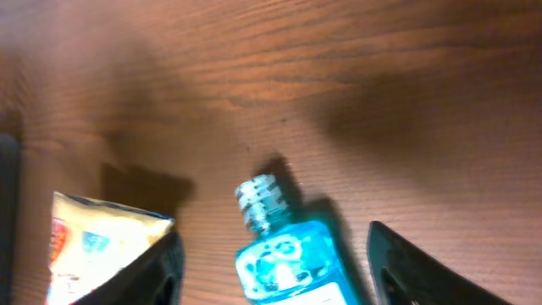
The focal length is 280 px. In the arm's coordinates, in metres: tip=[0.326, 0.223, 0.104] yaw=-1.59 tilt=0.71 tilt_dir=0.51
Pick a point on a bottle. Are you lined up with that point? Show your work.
Bottle: pixel (289, 265)
Spot straight below the gripper: (324, 227)
Offset right in the picture ~ -0.019 m
Offset up in the picture ~ -0.022 m
Picture right, in the arm's axes = (cos(yaw), sin(yaw)) = (cos(-1.59), sin(-1.59)) = (-0.019, -1.000)
Picture up, in the arm's axes = (-sin(yaw), cos(yaw)) = (1.000, -0.019)
Move = offset right * picture right + offset up * picture up = -0.019 * (-0.019, -1.000) + (-0.022) * (1.000, -0.019) = (-0.022, 0.019) m
Target = tip + move = (0.326, 0.223) + (-0.022, 0.019) = (0.304, 0.242) m
Length of the move = sqrt((-0.022)**2 + 0.019**2) = 0.029 m
Lined up (within 0.02 m)? 0.029 >= 0.02, so no
